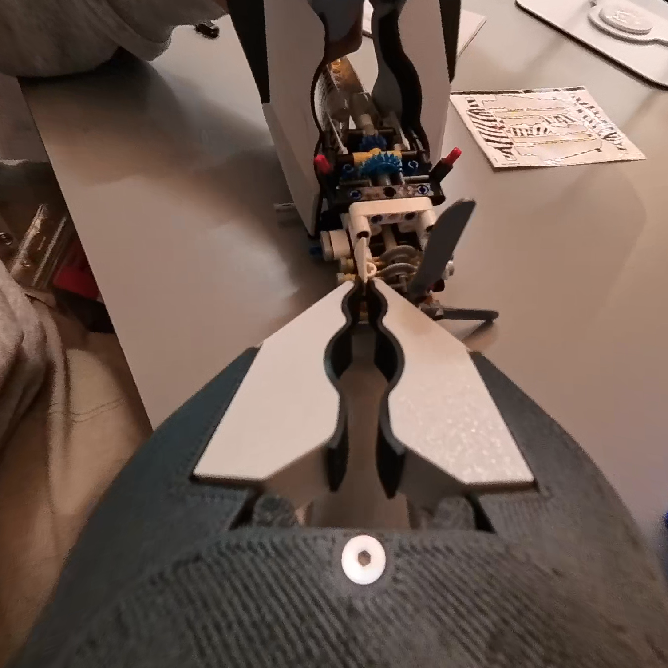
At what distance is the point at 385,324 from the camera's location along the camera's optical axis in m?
0.103

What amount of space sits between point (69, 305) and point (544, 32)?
1.833ft

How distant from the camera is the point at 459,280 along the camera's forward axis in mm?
207

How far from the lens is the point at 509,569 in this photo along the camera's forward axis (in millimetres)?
49

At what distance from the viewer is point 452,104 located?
29.0 centimetres

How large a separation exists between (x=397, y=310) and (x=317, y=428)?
4.8 centimetres

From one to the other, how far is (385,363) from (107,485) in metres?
0.209

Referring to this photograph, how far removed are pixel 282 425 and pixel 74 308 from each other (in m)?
0.319

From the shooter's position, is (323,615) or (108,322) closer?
(323,615)

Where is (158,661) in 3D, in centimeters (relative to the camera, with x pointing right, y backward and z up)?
(-2.0, -4.6, -3.7)

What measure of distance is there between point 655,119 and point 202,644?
470 millimetres

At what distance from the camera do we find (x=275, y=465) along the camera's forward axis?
0.069m

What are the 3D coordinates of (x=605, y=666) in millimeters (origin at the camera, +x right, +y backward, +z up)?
(31, -41, -38)

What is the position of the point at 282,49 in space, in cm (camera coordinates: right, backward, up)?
(-2.1, -14.6, 12.0)

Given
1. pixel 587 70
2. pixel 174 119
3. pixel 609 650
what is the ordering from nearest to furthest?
pixel 609 650 < pixel 174 119 < pixel 587 70

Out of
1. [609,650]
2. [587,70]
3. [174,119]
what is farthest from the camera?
[587,70]

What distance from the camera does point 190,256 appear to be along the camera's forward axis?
0.209 meters

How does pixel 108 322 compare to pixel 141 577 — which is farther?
pixel 108 322

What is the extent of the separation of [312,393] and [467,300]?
0.148m

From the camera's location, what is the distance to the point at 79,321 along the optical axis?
1.040 feet

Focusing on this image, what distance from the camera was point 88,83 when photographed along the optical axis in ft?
0.910

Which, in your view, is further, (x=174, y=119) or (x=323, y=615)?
(x=174, y=119)

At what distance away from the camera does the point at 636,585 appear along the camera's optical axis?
49 millimetres
